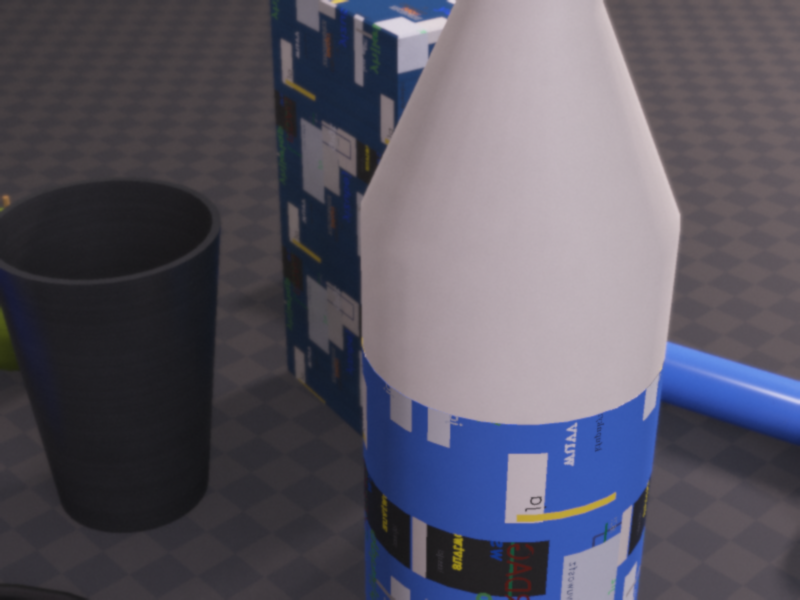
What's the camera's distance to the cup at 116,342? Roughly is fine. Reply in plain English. The distance from the camera to the cup at 116,342 is 45 cm.
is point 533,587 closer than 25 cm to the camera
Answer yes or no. no
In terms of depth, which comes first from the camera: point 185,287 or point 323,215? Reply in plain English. Weighing point 185,287 against point 323,215 for camera distance, the nearer is point 185,287.
